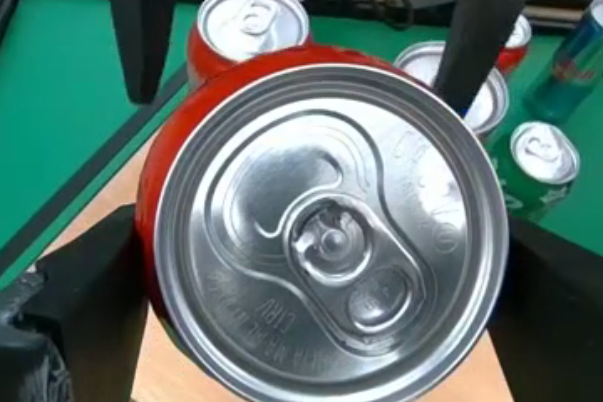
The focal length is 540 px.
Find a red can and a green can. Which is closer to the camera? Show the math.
Red can: pixel (252, 22), depth ≈ 26.1 cm
Green can: pixel (535, 153), depth ≈ 41.5 cm
Compare the depths: 26.1 < 41.5
Closer to the camera: red can
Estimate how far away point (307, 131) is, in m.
0.08
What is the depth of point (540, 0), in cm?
67.1
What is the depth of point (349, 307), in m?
0.08
